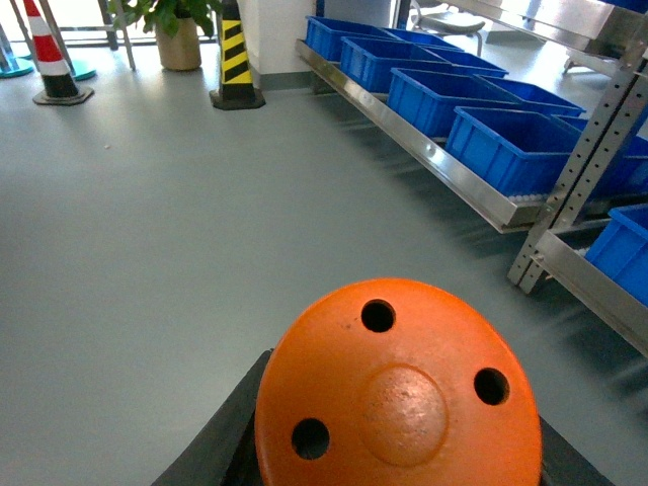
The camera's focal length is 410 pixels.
I'd like the distance from the camera to the spot at (522, 272).
a) 4.9 ft b) 1.0 ft c) 2.3 ft
a
Work out whether the spot at (463, 134) or the spot at (314, 382) is the more distant one.
a) the spot at (463, 134) b) the spot at (314, 382)
a
Which of these is closer to the viewer: the spot at (368, 73) or the orange cap at (397, 390)?
a) the spot at (368, 73) b) the orange cap at (397, 390)
b
Which of the spot at (459, 133) and the spot at (404, 63) is at the front, depth-wise?
a) the spot at (404, 63) b) the spot at (459, 133)
b
What is the depth value of the spot at (454, 335)?
a) 0.4 ft b) 0.2 ft c) 1.0 ft d) 0.6 ft
b
Let me check the distance from the orange cap at (397, 390) to the spot at (459, 133).
a) 2.5 ft b) 5.1 ft
b
